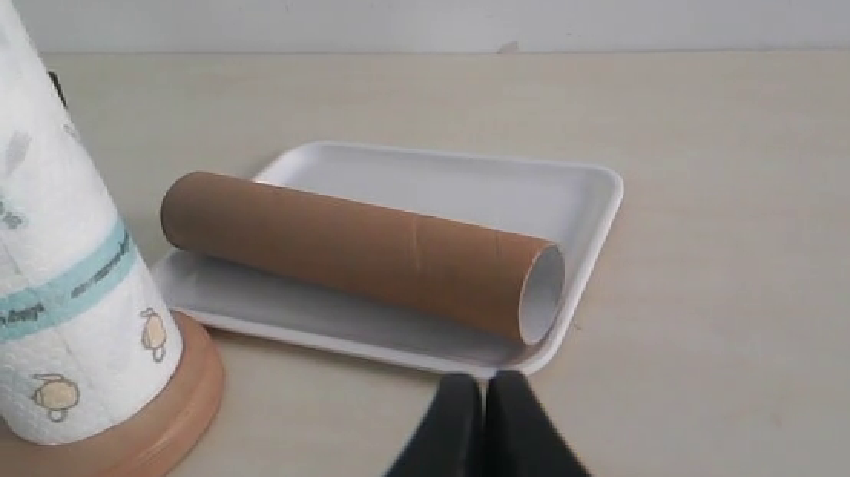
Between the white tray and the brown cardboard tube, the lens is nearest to the brown cardboard tube.
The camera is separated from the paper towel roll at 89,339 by 13.0 inches.
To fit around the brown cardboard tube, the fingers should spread 1.9 inches.
